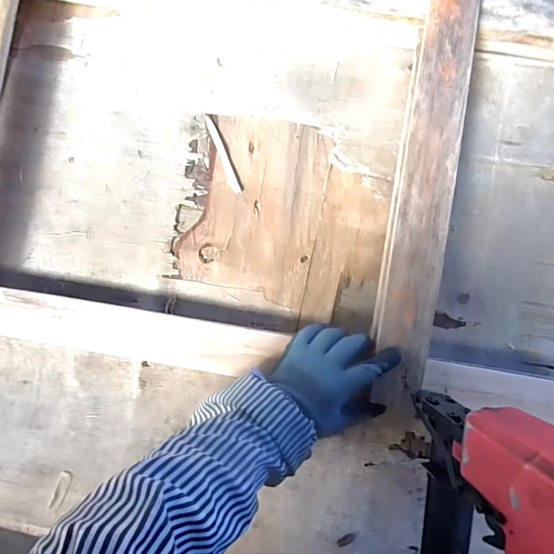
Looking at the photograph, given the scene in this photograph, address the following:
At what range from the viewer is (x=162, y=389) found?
0.514 metres

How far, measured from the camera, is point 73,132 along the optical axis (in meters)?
0.545

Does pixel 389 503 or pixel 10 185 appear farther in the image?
pixel 10 185

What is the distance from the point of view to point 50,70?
1.806ft

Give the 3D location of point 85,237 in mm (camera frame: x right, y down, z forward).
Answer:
(-256, -53, 527)

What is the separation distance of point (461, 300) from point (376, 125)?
260 millimetres

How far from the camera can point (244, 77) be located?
546 millimetres

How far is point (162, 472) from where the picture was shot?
272 mm

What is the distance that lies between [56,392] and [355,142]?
0.520m

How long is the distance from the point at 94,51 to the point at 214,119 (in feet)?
0.648

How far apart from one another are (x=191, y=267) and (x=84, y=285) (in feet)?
0.473

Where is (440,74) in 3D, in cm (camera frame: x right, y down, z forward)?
(19.9, -24.6, 48.0)

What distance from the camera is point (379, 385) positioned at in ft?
1.474

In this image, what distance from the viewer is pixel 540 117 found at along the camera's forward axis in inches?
20.96

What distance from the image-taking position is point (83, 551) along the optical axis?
21.1 cm

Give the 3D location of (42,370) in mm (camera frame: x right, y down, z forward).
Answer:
(-309, 123, 520)

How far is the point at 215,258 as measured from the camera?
52.7 cm

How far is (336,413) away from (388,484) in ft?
0.482

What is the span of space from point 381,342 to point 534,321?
0.710 feet
